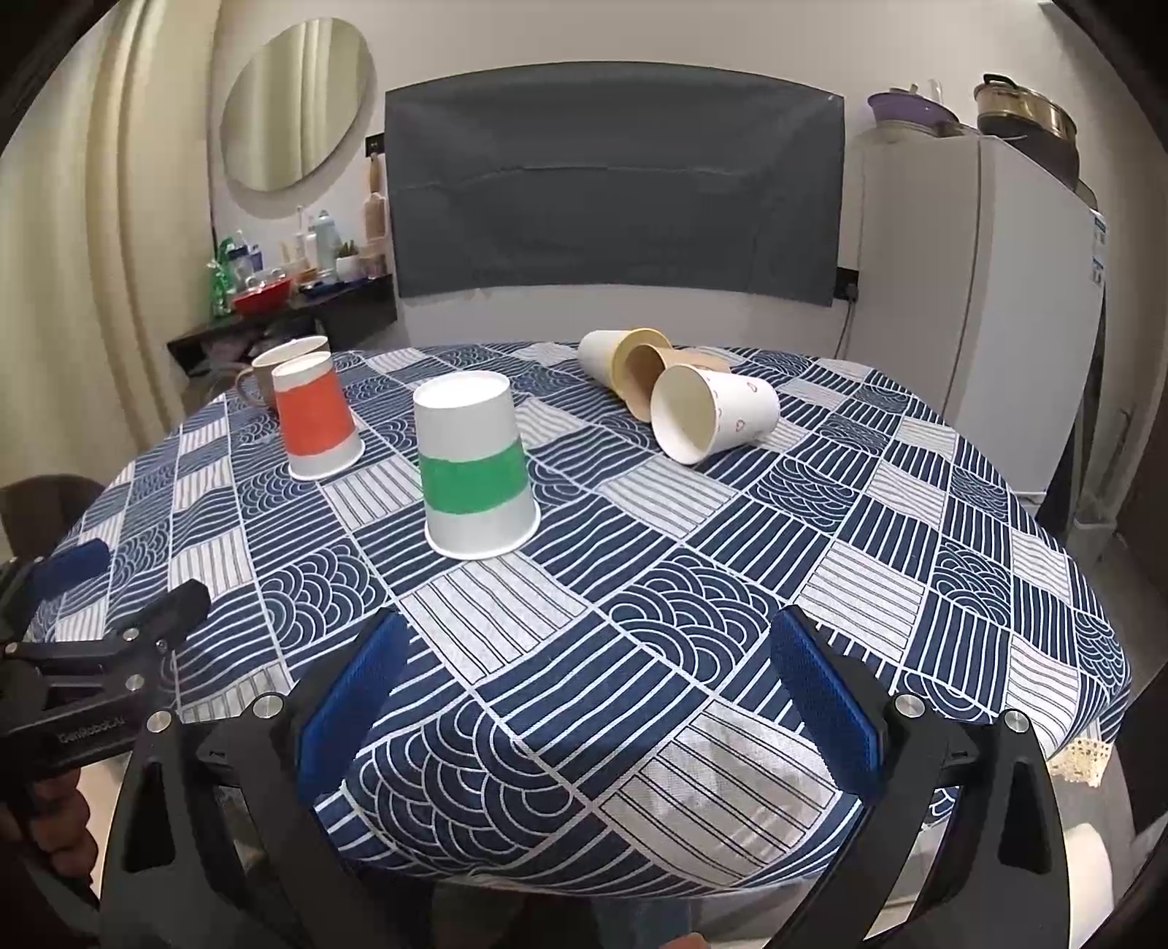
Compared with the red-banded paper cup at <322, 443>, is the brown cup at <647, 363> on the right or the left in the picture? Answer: Right.
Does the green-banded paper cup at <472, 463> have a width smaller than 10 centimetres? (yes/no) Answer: Yes.
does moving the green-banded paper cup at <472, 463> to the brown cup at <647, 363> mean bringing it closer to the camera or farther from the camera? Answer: Farther.
